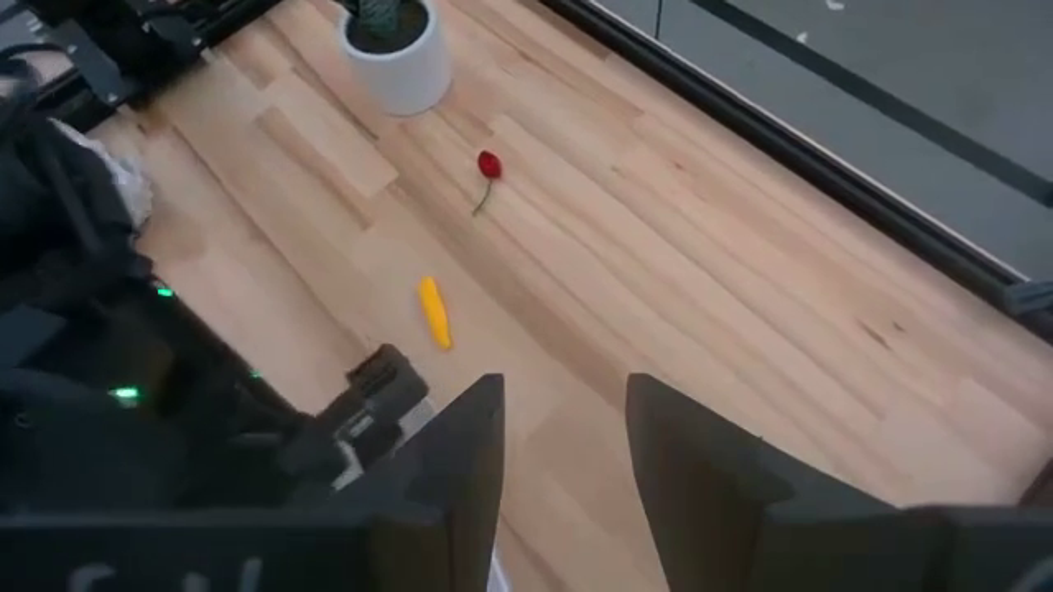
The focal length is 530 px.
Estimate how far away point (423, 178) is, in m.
0.518
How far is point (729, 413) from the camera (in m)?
0.409
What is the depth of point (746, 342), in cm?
42.8
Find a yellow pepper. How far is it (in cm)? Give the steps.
Location: (433, 305)
Edges: (423, 279), (448, 349)
Apparent span = √((448 - 423)² + (349 - 279)²) = 74 px
Real span ≈ 6.6 cm
Depth = focal length · real span / apparent span = 530 · 6.6 / 74 = 47.3 cm
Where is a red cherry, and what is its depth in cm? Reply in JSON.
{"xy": [487, 158], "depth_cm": 50.5}
